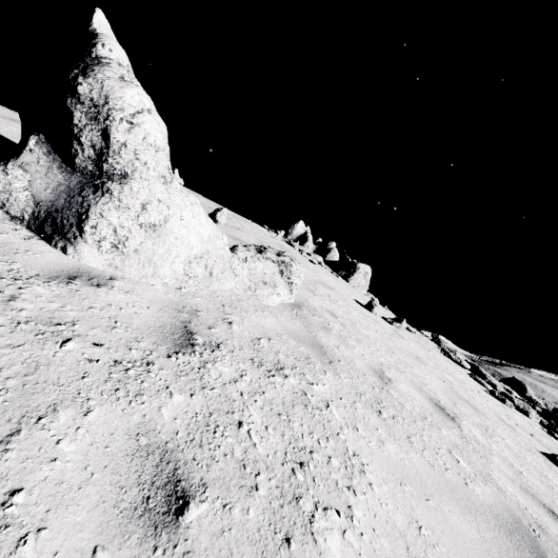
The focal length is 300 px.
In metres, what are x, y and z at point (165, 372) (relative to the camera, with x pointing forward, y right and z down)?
(2.11, -0.79, 0.65)

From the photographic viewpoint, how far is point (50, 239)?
3.00m

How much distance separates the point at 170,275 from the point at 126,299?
86cm

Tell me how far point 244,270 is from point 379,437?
3019 mm

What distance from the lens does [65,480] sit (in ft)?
3.94

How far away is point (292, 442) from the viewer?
2.10 meters

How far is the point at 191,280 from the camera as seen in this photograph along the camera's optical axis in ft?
12.6

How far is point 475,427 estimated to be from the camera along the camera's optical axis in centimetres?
480

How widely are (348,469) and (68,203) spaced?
3446mm

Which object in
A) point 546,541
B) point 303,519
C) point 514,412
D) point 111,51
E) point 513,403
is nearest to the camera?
point 303,519

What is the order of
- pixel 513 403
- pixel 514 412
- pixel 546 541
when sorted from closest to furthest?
pixel 546 541, pixel 514 412, pixel 513 403

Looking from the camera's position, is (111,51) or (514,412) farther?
(514,412)

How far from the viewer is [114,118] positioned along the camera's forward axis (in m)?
2.96

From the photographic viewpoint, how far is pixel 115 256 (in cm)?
315

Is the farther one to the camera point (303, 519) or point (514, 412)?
point (514, 412)

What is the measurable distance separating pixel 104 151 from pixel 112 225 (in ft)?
2.46

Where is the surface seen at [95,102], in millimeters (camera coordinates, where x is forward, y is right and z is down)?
(2953, -1813, -1748)

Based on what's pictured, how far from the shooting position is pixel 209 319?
3314 mm

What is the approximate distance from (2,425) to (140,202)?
240cm

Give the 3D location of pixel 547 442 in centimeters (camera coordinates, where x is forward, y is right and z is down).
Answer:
(743, 639, 389)

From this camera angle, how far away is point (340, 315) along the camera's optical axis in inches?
291

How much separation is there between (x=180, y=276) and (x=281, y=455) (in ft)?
7.99

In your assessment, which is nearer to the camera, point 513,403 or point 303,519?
point 303,519
